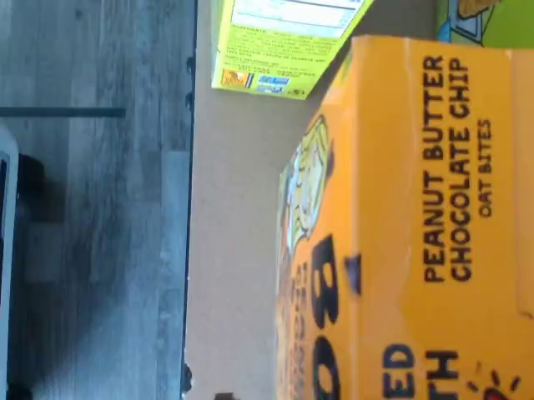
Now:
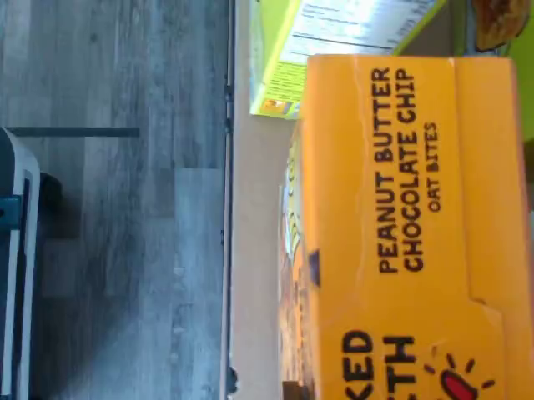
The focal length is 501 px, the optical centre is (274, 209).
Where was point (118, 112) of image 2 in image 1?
[104, 91]
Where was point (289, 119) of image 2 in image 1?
[254, 94]
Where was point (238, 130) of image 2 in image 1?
[198, 105]
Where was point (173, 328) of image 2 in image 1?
[160, 314]
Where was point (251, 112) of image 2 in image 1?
[212, 85]
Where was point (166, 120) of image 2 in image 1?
[153, 100]
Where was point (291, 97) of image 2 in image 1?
[252, 68]
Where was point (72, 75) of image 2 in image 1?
[55, 53]
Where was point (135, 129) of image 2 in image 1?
[121, 109]
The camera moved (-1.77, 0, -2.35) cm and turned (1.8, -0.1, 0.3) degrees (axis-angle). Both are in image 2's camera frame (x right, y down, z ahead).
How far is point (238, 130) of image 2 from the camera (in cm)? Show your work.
In image 1: (198, 105)
Lens distortion: small
With the camera's turn undone = (198, 105) rotated by (-1.8, 0.1, -0.3) degrees = (199, 122)
Parallax in x = 199 − 238 = -39 px
Pixels from centre = 199 − 274 = -75 px
Depth = (focal length × move right − pixels from centre × move ahead) ÷ parallax = (501 × (-1.77) − (-75) × (-2.35)) ÷ (-39) = (-886.77 − 176.25) ÷ (-39) = -1063.02 ÷ (-39) = 27.3 cm
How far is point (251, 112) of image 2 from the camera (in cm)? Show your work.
In image 1: (212, 85)
Lens distortion: small
With the camera's turn undone = (212, 85) rotated by (-1.8, 0.1, -0.3) degrees = (213, 102)
Parallax in x = 213 − 251 = -38 px
Pixels from centre = 213 − 274 = -61 px
Depth = (focal length × move right − pixels from centre × move ahead) ÷ parallax = (501 × (-1.77) − (-61) × (-2.35)) ÷ (-38) = (-886.77 − 143.35) ÷ (-38) = -1030.12 ÷ (-38) = 27.1 cm
